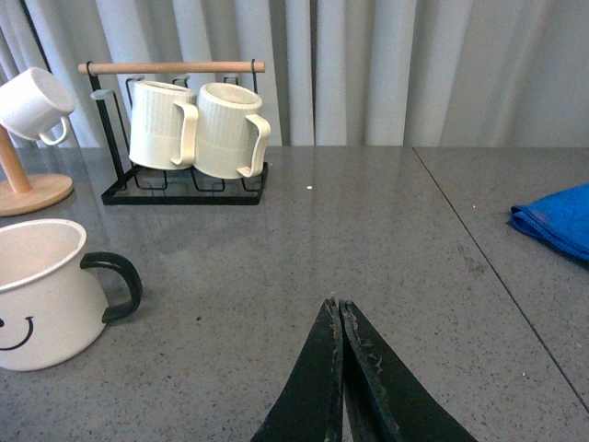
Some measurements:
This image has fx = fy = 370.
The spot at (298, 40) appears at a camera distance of 642 millimetres.
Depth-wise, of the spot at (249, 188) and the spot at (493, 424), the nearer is the spot at (493, 424).
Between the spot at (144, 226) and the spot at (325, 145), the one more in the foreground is the spot at (144, 226).
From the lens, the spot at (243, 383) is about 271 millimetres away.
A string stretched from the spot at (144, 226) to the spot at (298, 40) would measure 418 millimetres.
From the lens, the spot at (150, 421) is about 247 millimetres away.
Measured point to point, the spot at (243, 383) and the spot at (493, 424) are 173 millimetres apart.
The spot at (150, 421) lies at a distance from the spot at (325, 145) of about 596 millimetres.
